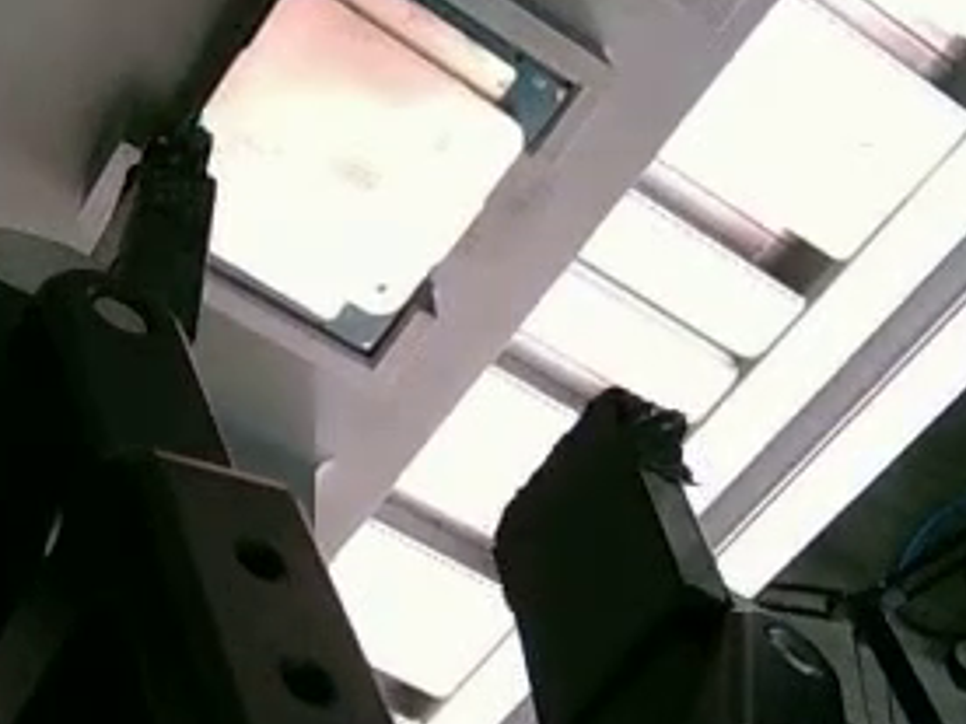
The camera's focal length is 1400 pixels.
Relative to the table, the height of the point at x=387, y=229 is 2 centimetres.
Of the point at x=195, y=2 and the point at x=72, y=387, the point at x=72, y=387 is higher.
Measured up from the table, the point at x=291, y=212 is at 2 centimetres.
